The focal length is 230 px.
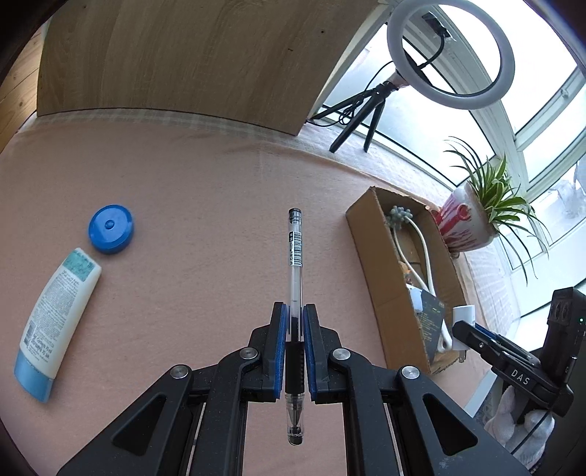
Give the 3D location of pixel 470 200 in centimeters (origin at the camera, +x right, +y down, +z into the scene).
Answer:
(38.1, -10.6, 36.9)

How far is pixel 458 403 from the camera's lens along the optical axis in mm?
265

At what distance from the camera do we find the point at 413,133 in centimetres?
58.4

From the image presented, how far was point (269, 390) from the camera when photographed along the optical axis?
63 millimetres

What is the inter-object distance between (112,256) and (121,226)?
2.9cm

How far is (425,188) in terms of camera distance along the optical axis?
0.62 m

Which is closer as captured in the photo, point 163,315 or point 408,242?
point 163,315

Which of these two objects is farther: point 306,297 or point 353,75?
point 353,75

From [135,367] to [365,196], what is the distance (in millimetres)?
324

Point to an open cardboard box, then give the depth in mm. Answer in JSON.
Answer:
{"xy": [370, 242], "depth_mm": 282}

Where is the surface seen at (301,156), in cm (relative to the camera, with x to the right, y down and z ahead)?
(1.2, -15.3, 35.2)

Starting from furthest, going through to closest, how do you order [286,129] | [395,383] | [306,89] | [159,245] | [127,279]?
[286,129] > [306,89] > [159,245] > [127,279] > [395,383]

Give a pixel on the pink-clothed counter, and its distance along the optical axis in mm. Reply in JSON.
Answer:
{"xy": [190, 190], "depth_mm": 230}

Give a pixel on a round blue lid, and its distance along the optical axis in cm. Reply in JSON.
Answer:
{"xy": [111, 229], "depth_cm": 15.7}

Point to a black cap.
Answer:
(295, 213)

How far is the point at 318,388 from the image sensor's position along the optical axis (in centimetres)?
6.5

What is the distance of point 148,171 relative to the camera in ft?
0.70

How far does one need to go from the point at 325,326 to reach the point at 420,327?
0.342 ft

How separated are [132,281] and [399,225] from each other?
1.252ft

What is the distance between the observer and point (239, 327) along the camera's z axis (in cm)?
19.0

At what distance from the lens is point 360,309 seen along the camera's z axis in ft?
0.86
